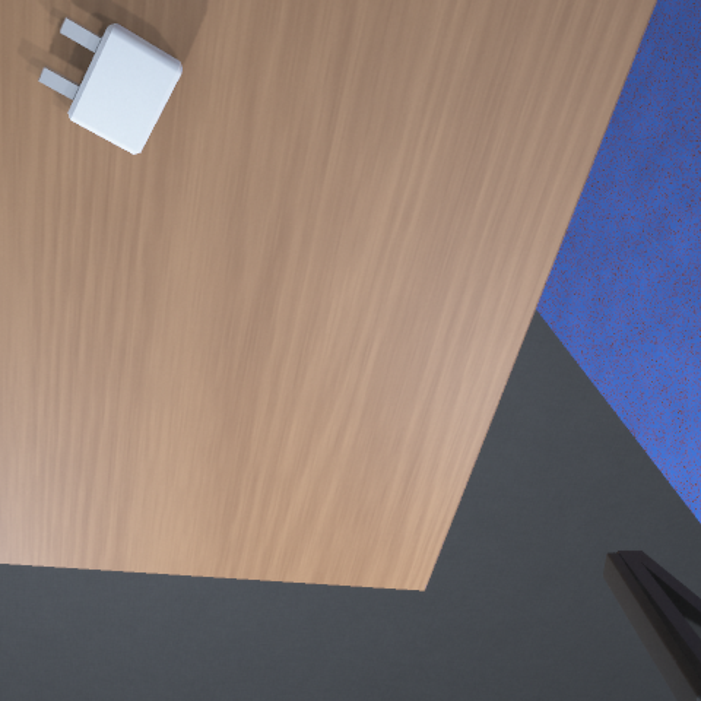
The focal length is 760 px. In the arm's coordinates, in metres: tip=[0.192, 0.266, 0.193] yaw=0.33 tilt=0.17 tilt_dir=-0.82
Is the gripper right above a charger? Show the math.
Charger: at (117, 85)
Going straight down, the gripper lands at: (240, 109)
Offset right in the image ≈ -0.050 m
Offset up in the image ≈ 0.014 m
Image right, in the arm's axes = (cos(yaw), sin(yaw)) = (cos(0.33), sin(0.33)) = (0.946, 0.324)
Image up, in the arm's axes = (-sin(yaw), cos(yaw)) = (-0.324, 0.946)
Move = offset right · image right + offset up · image up = -0.050 · (0.946, 0.324) + 0.014 · (-0.324, 0.946) = (-0.052, -0.003) m
Target = tip + move = (0.192, 0.266) + (-0.052, -0.003) = (0.140, 0.263) m
Distance to move = √((-0.052)² + (-0.003)²) = 0.052 m
Lined up (within 0.02 m)? 0.052 ≥ 0.02, so no
